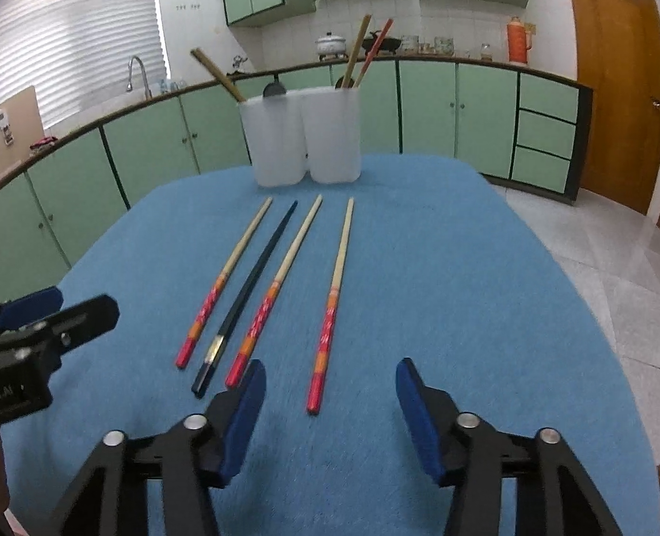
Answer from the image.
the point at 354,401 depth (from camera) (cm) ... 13.6
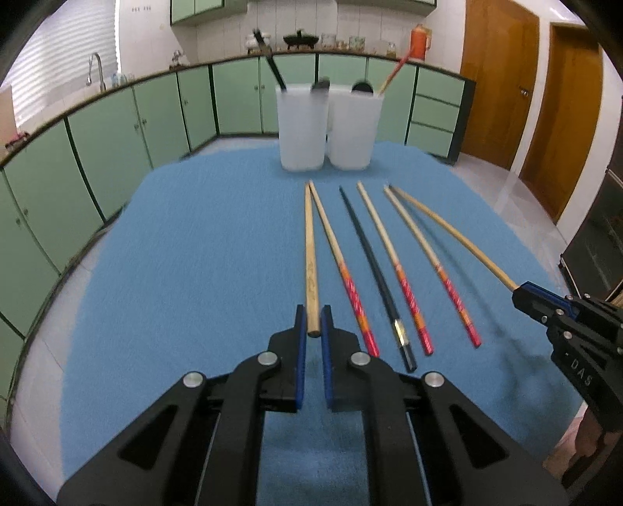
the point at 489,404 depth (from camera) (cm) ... 11.8
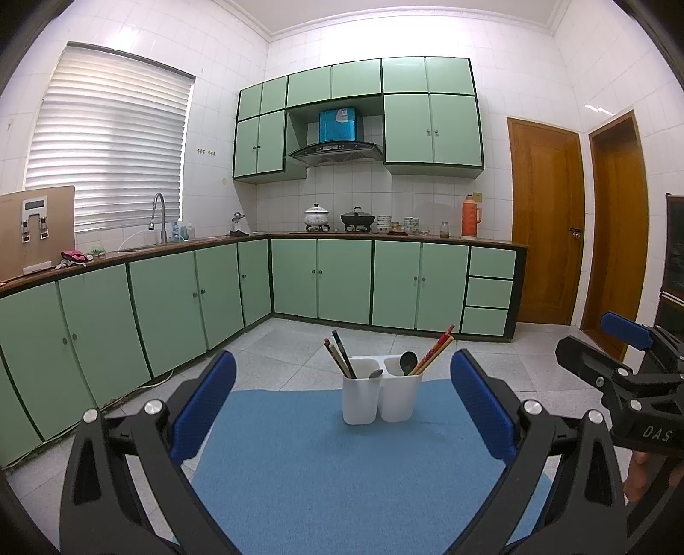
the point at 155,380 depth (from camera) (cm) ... 120.8
